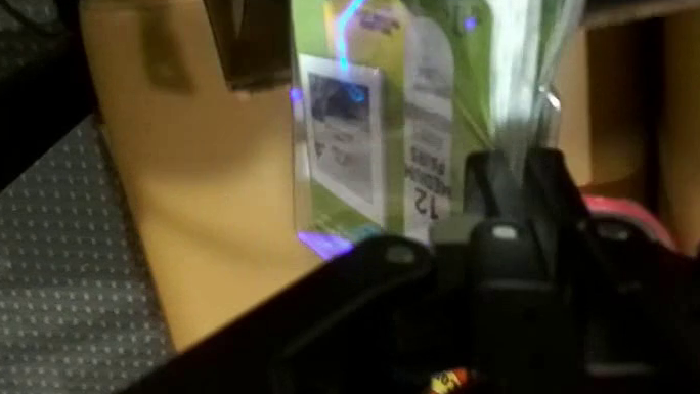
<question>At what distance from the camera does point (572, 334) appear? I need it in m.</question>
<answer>0.096 m.</answer>
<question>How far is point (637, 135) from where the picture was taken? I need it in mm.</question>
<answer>I'd estimate 675 mm.</answer>
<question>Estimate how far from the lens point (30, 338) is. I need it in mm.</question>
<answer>1378 mm, roughly.</answer>
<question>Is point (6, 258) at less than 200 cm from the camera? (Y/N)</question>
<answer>Y.</answer>
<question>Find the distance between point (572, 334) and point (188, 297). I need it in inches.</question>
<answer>Approximately 27.6 in.</answer>
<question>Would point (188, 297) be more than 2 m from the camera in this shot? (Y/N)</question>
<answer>N.</answer>
